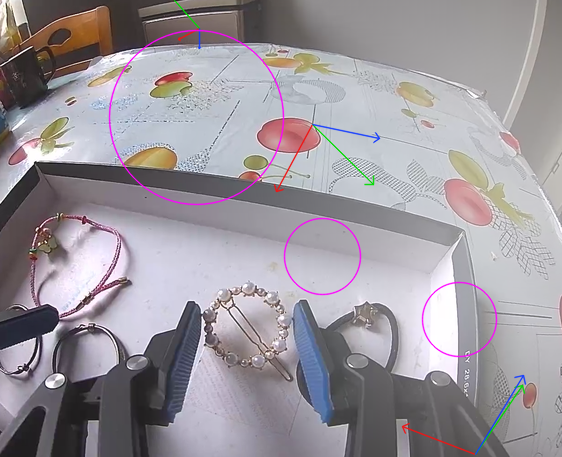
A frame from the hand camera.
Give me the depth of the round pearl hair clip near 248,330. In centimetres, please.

12.7

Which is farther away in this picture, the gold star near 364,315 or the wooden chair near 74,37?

wooden chair

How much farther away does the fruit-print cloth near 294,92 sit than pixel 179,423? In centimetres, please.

19.9

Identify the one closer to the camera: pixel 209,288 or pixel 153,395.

pixel 153,395

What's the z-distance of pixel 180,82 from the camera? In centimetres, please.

32.1

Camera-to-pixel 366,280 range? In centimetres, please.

14.8

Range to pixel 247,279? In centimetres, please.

14.5

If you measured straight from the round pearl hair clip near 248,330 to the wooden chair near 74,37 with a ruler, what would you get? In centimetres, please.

81.7

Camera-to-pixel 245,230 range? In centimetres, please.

16.0

